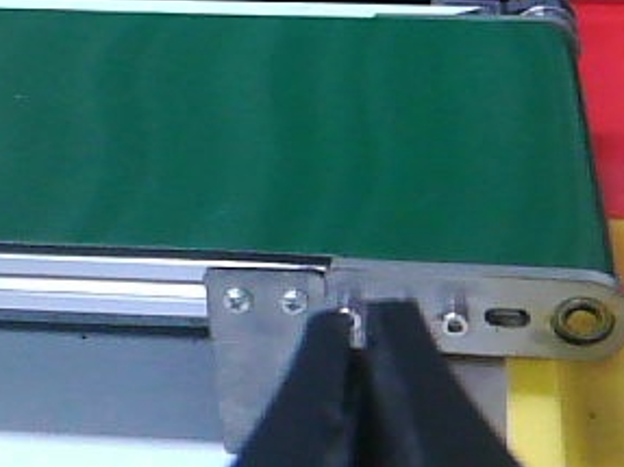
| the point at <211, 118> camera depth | 36 centimeters |
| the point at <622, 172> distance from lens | 43 centimeters |
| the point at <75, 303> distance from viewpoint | 31 centimeters |
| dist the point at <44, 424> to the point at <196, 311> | 7 centimeters |
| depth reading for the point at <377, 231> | 30 centimeters |
